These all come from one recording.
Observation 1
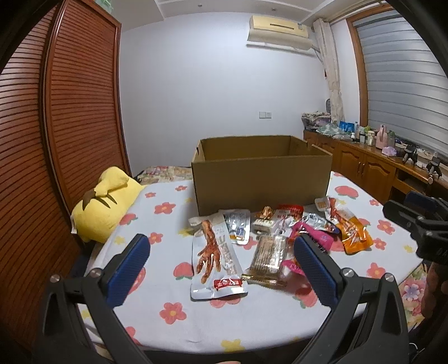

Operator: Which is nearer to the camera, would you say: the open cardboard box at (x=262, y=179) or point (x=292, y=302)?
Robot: Point (x=292, y=302)
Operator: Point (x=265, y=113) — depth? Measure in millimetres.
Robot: 2069 millimetres
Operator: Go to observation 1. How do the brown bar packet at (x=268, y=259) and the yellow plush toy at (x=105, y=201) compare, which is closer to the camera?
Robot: The brown bar packet
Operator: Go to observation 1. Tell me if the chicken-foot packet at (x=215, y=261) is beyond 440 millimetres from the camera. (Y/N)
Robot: N
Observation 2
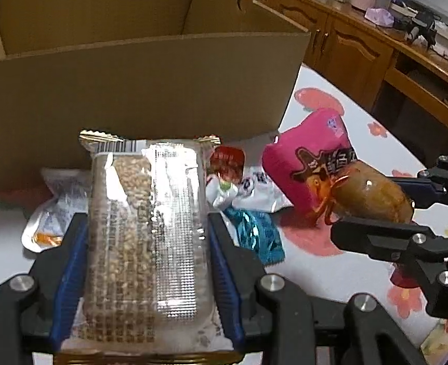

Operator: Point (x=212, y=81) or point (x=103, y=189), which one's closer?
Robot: Point (x=103, y=189)
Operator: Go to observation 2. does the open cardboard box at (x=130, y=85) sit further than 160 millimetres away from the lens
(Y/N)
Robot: Y
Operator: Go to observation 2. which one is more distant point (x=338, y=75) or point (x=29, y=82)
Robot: Point (x=338, y=75)
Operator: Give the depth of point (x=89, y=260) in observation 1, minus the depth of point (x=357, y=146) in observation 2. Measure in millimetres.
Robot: 79 millimetres
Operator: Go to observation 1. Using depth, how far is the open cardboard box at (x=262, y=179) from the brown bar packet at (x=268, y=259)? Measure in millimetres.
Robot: 158 millimetres
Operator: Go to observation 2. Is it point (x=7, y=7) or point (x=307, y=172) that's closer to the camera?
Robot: Point (x=307, y=172)
